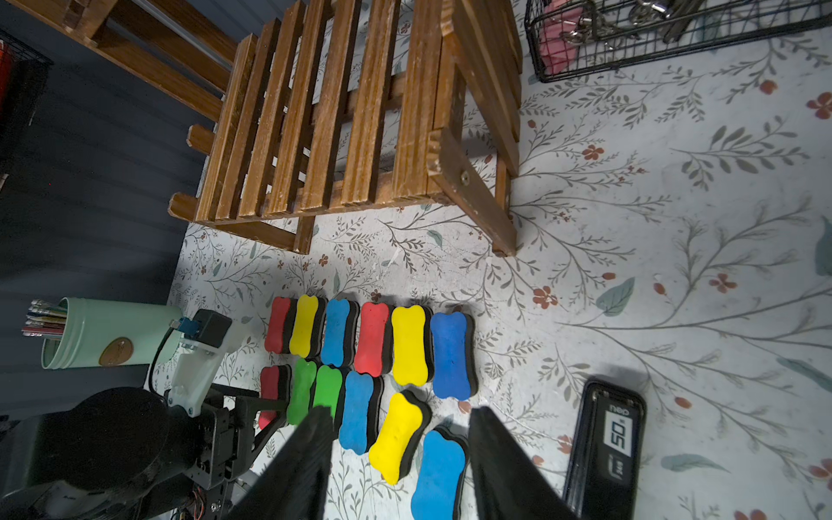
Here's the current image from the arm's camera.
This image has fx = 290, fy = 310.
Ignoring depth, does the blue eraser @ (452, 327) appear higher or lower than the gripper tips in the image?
Higher
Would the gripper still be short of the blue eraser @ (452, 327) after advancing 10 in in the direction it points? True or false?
False
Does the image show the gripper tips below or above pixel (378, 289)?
Below
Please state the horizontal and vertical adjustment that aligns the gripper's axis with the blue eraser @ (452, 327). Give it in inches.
1.7 in right, 3.5 in down
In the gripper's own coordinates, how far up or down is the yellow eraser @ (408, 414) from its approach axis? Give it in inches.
6.4 in down
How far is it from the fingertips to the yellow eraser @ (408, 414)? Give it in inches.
About 8.0 in
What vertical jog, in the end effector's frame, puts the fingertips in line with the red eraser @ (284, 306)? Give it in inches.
6.0 in down
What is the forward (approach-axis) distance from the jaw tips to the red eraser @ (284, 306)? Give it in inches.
About 10.6 in
